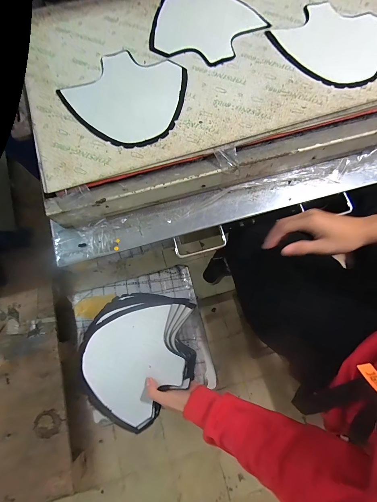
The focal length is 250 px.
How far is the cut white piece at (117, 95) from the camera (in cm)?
44.5
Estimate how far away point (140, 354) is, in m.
0.454
